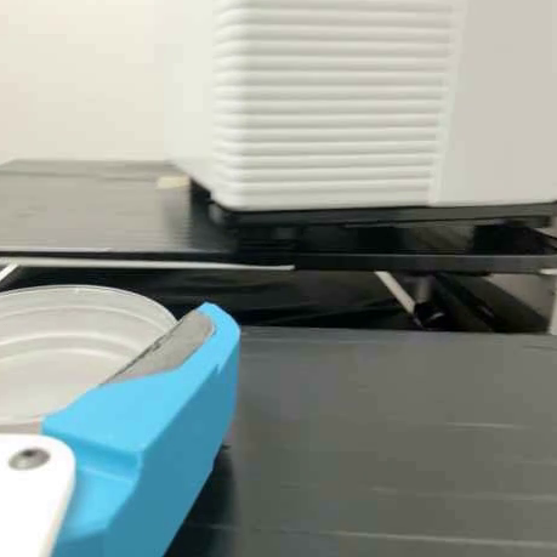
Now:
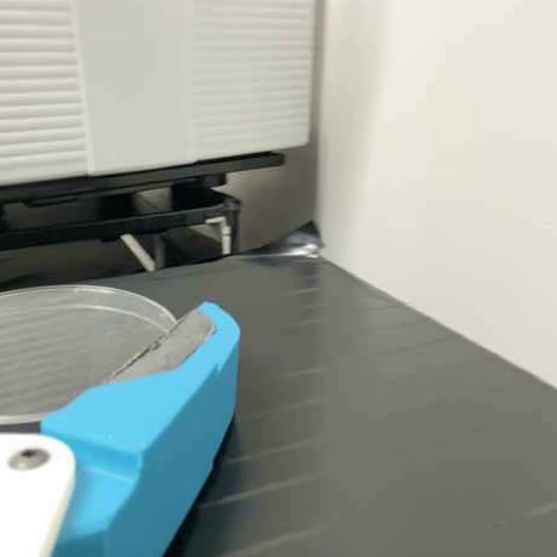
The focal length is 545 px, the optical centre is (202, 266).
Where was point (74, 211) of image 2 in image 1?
[381, 239]
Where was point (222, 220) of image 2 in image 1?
out of view
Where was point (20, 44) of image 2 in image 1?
[395, 61]
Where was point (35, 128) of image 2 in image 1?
[388, 151]
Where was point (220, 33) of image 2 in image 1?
out of view
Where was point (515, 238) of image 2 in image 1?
out of view
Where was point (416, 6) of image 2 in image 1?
out of view
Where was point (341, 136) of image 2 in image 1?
out of view
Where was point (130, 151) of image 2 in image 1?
[482, 183]
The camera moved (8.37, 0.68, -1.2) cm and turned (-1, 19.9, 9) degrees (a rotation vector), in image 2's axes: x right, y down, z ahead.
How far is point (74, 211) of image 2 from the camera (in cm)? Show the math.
Match in image 1: (381, 239)
Lens distortion: small
With the camera's turn undone = (381, 239) rotated by (1, -19.9, -9) degrees = (180, 219)
Disparity in x = 180 - 74 = 106 px
Pixels from centre = 180 - 202 = -22 px
Depth = (focal length × move right - pixels from centre × move ahead) / disparity = (545 × 8.37 - (-22) × (-1.2)) / 106 = (4561.65 - 26.4) / 106 = 4535.25 / 106 = 42.8 cm
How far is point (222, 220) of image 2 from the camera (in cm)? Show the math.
Match in image 1: out of view, so can't triangulate
Estimated depth ≈ 44.0 cm
